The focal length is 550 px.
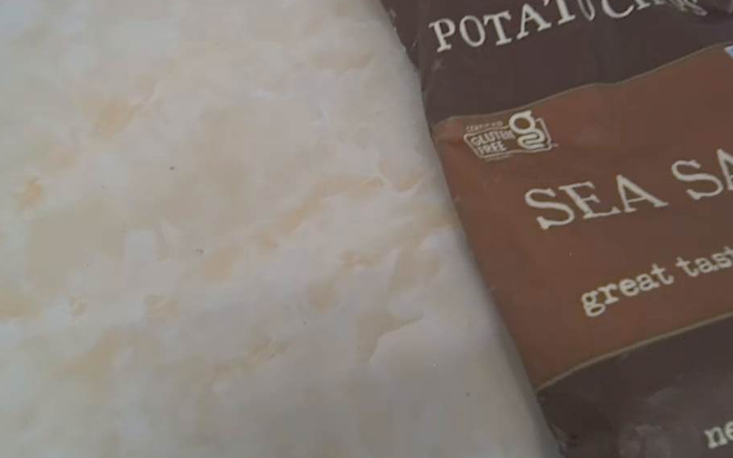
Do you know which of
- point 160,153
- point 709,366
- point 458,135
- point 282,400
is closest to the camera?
point 709,366

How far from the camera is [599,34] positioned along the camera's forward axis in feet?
0.730

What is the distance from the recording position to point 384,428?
17.2 cm

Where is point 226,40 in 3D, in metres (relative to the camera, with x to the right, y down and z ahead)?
(-0.066, -0.082, 0.252)

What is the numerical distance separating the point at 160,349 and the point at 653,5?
228mm

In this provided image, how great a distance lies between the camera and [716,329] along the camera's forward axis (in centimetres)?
15.6

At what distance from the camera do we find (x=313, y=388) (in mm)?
177

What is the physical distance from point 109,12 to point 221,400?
0.189 meters

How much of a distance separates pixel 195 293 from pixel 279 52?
0.380ft

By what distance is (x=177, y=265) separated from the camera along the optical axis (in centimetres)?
19.5

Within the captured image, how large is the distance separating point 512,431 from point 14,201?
200 millimetres

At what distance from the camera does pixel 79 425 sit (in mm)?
167

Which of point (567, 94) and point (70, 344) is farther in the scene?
point (567, 94)

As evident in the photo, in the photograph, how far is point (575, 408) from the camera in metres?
0.152

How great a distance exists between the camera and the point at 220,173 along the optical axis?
0.709 ft

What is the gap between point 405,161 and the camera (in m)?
0.224

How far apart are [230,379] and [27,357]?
0.232 feet

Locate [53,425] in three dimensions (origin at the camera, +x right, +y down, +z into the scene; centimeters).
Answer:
(-10.1, 5.9, 16.6)

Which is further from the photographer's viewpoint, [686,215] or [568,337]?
[686,215]

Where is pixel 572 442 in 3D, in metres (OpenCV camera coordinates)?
(0.055, 0.054, 0.152)

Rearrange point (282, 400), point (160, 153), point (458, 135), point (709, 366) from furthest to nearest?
1. point (160, 153)
2. point (458, 135)
3. point (282, 400)
4. point (709, 366)

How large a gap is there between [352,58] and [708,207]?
0.149 m

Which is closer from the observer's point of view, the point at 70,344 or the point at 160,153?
the point at 70,344
